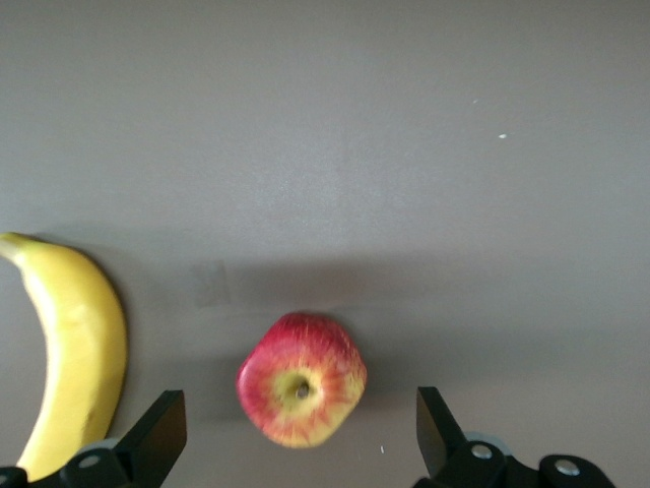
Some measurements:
the apple separation from fingertips: 2.1 inches.
forward distance from fingertips along the approach axis to the banana: 2.6 inches.
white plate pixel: White plate not found.
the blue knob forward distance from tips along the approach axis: Not visible.
